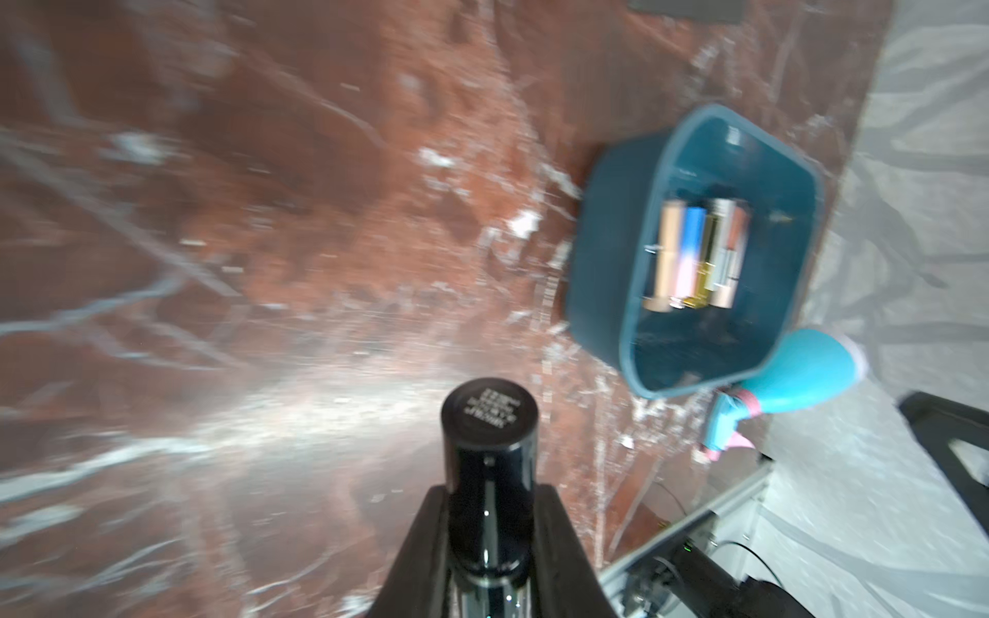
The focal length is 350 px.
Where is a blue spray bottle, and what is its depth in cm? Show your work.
Position in the image: (819, 363)
Endpoints: (705, 431), (851, 340)
Apparent size = √((851 − 705)² + (431 − 340)²) = 172 px
Physical size ≈ 20.7 cm
Depth = focal length × physical size / apparent size = 350 × 20.7 / 172 = 42.1 cm
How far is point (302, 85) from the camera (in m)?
0.143
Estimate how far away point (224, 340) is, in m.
0.149
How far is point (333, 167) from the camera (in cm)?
15.6
